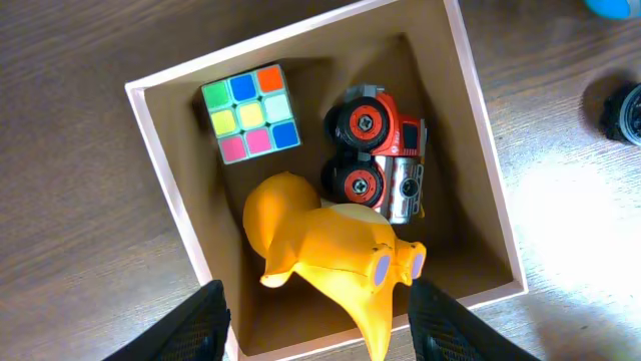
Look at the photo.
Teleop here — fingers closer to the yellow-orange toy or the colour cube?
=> The yellow-orange toy
